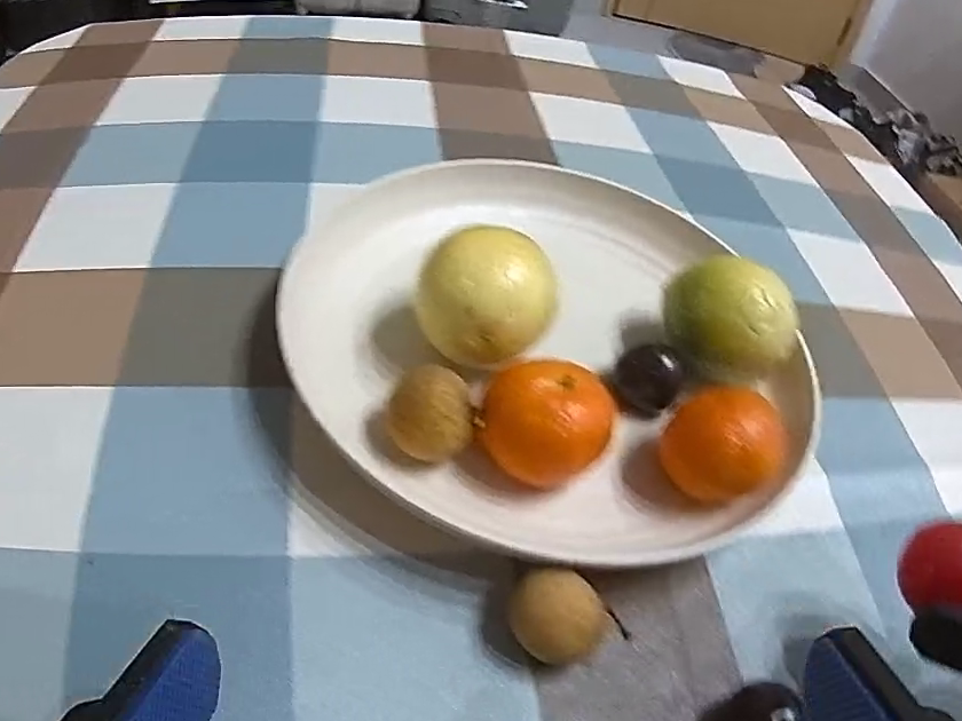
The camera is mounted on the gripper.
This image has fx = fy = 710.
After the wrist spins the camera half a turn around its viewing axis, where would the small brown fruit seen at 554,616 be relative to the dark plum: left or right?
right
Would pushing the small brown fruit seen at 554,616 toward the dark plum send it rightward in this image?
yes
